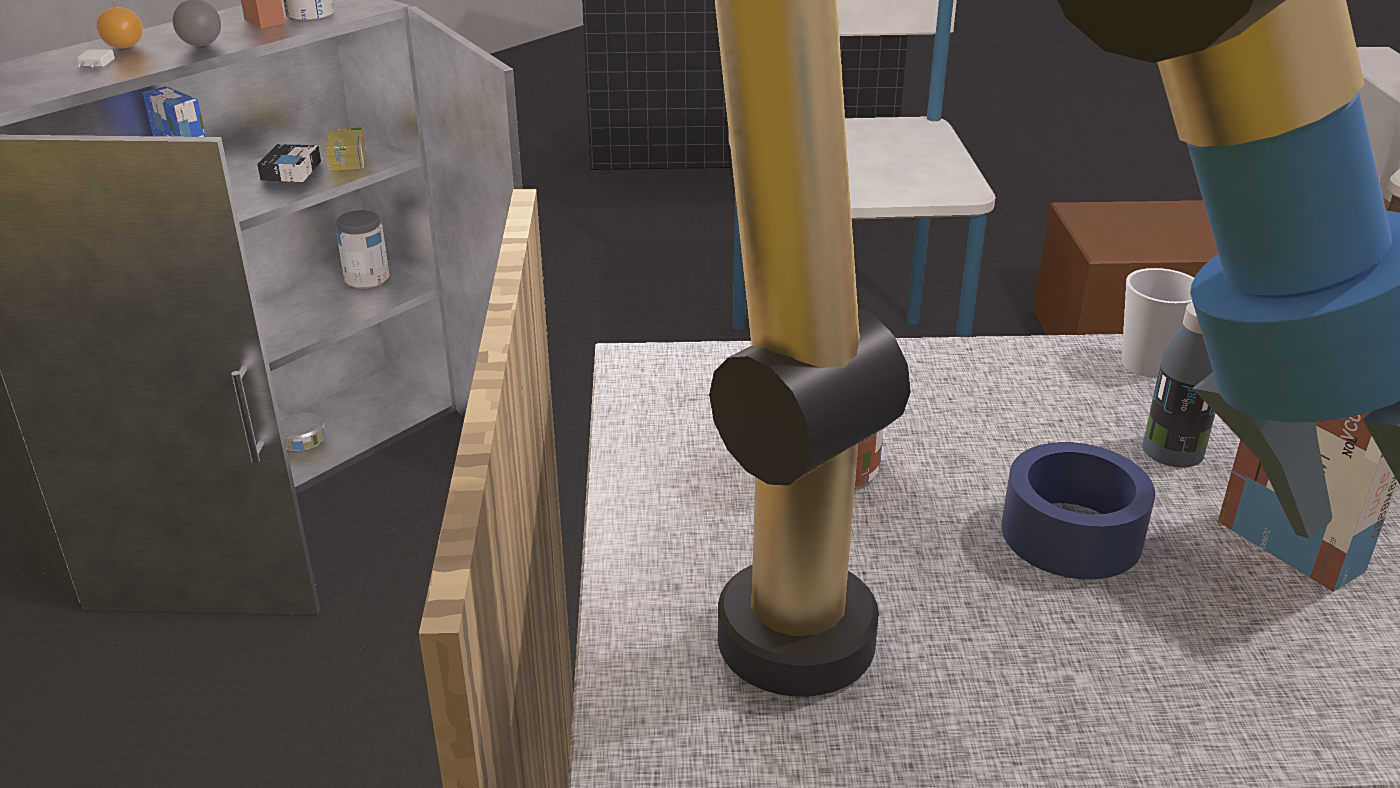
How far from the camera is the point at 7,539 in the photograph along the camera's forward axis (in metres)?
2.157

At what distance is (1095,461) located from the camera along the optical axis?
0.957m

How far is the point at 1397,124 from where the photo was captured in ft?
9.947

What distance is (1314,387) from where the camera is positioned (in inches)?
17.89

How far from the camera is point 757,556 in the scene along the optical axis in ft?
2.630

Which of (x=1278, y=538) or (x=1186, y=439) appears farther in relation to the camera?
(x=1186, y=439)

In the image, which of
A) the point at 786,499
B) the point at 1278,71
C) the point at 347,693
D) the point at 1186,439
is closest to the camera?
the point at 1278,71

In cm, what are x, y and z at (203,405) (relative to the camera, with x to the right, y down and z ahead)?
(-69.4, 1.6, 179.2)

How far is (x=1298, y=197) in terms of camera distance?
436 millimetres

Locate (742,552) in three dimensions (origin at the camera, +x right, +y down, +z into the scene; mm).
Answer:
(31, 116, 935)

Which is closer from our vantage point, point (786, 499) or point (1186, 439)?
point (786, 499)

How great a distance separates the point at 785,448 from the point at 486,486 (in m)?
0.182

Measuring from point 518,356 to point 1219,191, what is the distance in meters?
0.592

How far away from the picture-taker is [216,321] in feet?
5.636

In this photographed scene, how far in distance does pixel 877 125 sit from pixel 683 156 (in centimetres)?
105.9

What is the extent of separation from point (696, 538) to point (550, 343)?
180.2 centimetres

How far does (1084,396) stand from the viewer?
111.3 cm

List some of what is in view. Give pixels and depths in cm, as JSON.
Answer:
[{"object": "cup", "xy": [1152, 316], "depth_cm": 110.2}, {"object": "bottle", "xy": [1178, 403], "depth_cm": 99.6}]
